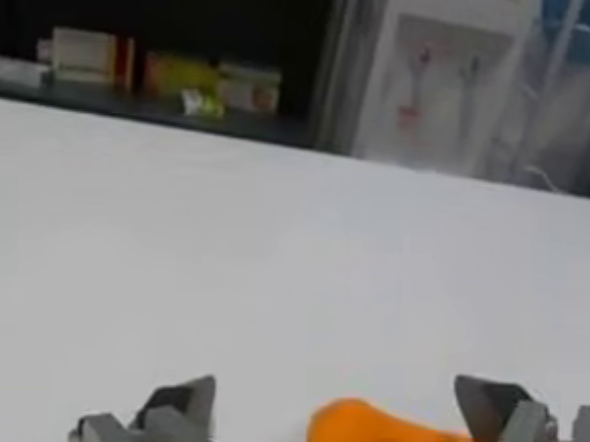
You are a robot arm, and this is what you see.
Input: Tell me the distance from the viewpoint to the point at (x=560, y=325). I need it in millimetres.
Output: 332 millimetres
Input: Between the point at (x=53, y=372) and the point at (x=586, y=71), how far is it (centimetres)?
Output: 180.3 centimetres
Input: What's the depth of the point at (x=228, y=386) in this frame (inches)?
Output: 9.8 inches
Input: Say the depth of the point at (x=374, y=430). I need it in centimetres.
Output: 23.5 centimetres
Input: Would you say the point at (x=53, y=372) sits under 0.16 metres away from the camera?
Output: no
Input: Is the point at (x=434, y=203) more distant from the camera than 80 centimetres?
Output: no
